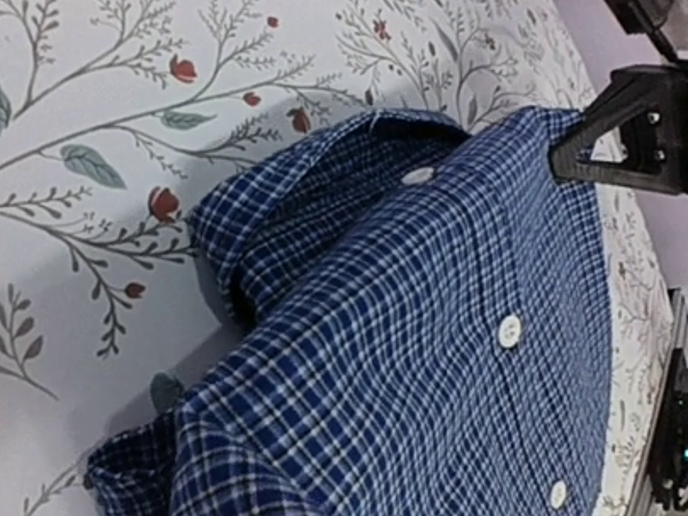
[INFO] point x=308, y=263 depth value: 196 mm
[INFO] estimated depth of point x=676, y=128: 268 mm
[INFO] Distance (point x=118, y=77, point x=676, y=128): 268 mm
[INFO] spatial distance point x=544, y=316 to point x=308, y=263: 129 mm
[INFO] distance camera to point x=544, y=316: 263 mm
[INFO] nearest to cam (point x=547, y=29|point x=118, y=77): Point x=118, y=77
